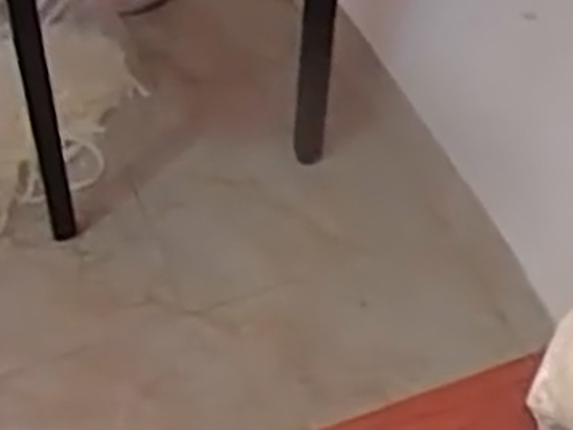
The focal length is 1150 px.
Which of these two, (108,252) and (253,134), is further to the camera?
(253,134)

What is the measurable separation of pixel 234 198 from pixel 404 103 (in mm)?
267

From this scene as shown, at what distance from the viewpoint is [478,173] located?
1513mm

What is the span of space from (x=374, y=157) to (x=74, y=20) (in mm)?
440

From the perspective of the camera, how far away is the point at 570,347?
0.663 m

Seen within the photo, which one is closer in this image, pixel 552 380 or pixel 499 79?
pixel 552 380

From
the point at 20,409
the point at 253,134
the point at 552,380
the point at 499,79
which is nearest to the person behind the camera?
the point at 552,380

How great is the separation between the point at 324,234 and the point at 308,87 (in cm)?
19.2

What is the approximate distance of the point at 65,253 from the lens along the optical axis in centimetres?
145.2

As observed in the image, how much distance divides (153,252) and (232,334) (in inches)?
6.34

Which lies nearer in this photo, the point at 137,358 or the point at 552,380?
the point at 552,380

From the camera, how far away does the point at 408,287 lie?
4.713 feet

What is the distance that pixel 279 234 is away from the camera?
4.889ft

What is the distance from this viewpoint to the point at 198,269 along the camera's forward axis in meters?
1.438

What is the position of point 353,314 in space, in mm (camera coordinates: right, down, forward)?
(81, 122, 1412)

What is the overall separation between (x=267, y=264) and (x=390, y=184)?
21.3cm

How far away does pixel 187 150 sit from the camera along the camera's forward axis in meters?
1.587

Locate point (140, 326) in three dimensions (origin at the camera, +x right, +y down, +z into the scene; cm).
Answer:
(-17.5, 13.3, 137.6)

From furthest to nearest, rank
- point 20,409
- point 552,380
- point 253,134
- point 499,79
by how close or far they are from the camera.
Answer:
1. point 253,134
2. point 499,79
3. point 20,409
4. point 552,380

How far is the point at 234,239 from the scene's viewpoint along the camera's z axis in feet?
4.866

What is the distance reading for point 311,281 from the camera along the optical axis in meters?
1.433

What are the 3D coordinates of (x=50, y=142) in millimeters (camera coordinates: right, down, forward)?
(-287, -88, 1393)

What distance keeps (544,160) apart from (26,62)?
653mm
